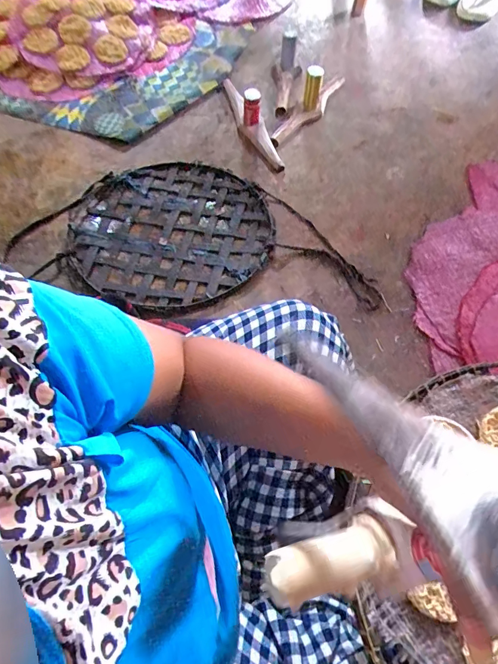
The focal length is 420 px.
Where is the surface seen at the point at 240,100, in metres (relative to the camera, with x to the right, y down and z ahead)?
(-0.020, -0.531, 0.970)

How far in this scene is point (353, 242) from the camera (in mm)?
861

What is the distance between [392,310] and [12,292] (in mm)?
673

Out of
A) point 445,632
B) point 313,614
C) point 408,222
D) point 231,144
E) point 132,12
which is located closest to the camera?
point 445,632

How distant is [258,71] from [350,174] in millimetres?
405

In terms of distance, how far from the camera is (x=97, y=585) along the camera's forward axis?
0.23m

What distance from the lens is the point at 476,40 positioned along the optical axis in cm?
112.8

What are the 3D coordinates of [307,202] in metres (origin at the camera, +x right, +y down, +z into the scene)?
(0.125, -0.275, 0.896)

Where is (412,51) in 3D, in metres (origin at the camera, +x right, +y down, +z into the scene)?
(0.432, -0.741, 1.117)

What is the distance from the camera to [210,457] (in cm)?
47.7

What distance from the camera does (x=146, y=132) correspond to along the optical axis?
0.92m

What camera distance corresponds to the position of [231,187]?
2.904 ft

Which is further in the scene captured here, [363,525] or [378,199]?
[378,199]

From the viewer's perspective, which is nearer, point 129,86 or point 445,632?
point 445,632

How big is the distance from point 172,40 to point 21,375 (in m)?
1.18

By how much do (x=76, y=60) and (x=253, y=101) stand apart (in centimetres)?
41.1

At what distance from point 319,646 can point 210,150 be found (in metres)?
0.91

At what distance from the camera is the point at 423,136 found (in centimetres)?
97.7

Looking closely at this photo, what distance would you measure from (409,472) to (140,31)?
124.0 centimetres

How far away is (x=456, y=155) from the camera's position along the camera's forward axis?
3.087 feet

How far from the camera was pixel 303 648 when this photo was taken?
0.44 m

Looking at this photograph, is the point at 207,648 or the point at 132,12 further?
the point at 132,12

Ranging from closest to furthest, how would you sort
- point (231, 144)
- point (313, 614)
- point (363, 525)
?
point (363, 525), point (313, 614), point (231, 144)
